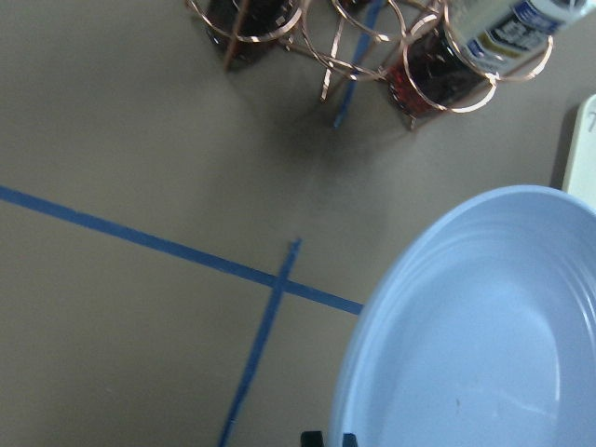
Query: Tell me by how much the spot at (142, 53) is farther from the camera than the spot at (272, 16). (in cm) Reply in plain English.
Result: Just about 5.2 cm.
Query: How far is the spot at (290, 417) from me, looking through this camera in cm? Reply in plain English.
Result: Looks like 34.5 cm.
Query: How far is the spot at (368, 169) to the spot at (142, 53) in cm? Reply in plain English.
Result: Looks like 21.2 cm.
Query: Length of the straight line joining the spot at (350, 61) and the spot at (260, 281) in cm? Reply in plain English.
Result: That's roughly 21.5 cm.
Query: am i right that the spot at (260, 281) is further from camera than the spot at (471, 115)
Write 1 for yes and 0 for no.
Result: 0
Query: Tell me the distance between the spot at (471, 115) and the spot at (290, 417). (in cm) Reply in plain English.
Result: I'd say 32.3 cm.
